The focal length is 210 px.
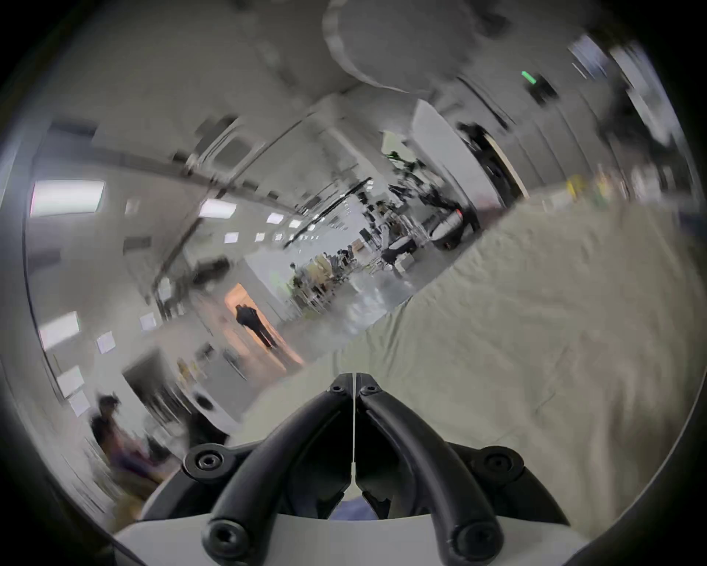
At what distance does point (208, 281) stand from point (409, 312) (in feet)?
24.278

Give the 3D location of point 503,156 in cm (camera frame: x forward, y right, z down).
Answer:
(82.3, 83.4, -71.1)

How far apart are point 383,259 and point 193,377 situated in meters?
3.608

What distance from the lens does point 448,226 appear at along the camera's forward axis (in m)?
2.413

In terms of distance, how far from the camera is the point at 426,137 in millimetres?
2601

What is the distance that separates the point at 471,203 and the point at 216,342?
8.092 meters

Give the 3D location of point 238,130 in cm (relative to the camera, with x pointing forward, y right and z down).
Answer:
(219.7, -167.4, -222.9)

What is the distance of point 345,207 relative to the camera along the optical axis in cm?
659.3

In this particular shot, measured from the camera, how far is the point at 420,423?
0.206ft

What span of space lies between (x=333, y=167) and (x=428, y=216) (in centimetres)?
416.4

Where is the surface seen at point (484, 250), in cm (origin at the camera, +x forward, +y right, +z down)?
(79.7, 57.4, -14.6)

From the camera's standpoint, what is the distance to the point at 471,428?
0.888ft

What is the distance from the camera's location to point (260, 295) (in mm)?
6809

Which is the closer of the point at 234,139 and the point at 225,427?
the point at 225,427

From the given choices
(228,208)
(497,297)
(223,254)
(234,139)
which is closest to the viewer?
(497,297)

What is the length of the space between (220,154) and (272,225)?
453.0 cm

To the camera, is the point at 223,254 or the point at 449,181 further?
the point at 223,254

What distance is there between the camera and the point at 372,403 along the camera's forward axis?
7.8 centimetres

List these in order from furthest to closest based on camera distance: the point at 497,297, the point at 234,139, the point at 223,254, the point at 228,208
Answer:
the point at 223,254
the point at 228,208
the point at 234,139
the point at 497,297

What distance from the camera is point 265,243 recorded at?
22.711ft

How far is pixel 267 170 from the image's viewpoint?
19.447ft

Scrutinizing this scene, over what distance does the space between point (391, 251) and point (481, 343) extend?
356.8 cm

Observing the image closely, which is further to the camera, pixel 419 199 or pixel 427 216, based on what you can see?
pixel 427 216
